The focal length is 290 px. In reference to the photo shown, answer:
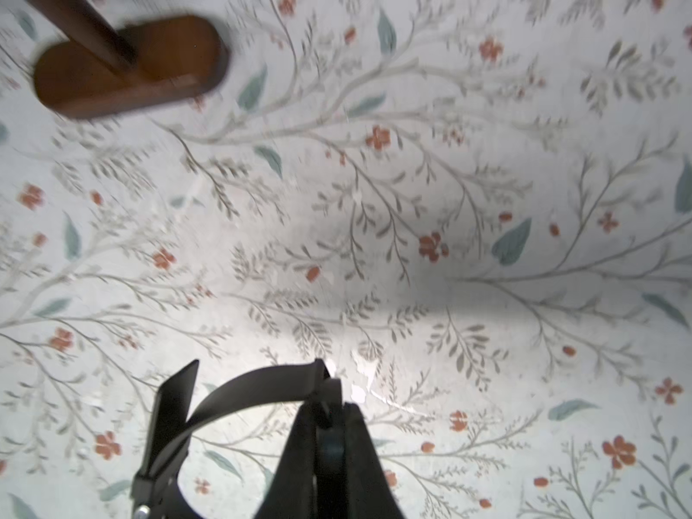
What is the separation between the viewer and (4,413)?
0.189 metres

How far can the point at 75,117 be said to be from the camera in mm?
188

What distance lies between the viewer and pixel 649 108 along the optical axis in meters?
0.193

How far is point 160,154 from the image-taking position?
0.630 feet

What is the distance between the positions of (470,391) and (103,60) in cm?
29.8

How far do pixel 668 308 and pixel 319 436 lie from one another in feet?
0.781

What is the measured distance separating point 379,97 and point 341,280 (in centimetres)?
11.5

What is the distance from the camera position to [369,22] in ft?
0.635

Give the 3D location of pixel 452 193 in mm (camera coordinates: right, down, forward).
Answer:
(69, -40, 192)

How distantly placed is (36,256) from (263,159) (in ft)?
0.557

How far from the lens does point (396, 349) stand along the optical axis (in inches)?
7.51

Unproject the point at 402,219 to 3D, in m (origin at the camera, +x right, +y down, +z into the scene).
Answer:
(0.036, -0.025, 0.192)

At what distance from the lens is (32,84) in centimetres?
19.2

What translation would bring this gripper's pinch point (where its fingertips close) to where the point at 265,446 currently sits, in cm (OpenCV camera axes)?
(-4.9, 6.4, 9.4)

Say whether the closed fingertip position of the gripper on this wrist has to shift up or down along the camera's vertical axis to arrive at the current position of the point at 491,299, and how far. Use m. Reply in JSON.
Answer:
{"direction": "up", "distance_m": 0.026}

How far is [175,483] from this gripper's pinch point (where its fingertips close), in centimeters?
5.5

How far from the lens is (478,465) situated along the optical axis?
19.0 cm

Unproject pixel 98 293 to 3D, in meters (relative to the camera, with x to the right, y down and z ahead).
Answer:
(-0.169, 0.021, 0.191)

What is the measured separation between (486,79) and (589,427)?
0.709 feet

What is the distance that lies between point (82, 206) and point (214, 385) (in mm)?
147

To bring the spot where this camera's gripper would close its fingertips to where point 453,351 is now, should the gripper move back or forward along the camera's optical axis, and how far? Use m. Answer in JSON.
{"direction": "forward", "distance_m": 0.095}

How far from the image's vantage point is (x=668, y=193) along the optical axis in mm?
193
